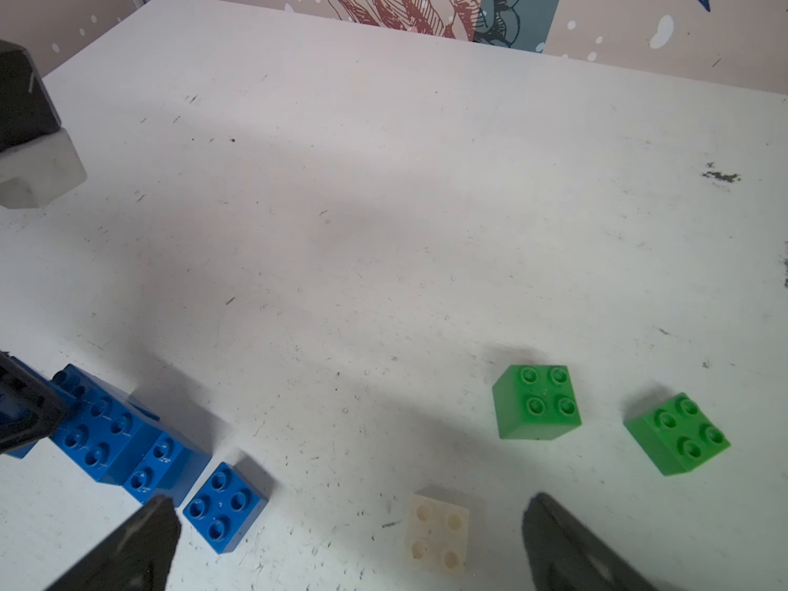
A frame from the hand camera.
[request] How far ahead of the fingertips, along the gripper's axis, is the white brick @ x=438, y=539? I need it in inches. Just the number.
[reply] 2.0
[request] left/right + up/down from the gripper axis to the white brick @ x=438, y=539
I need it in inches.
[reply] 1.7 right and 3.6 down
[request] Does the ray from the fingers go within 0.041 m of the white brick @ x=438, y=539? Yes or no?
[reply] No.
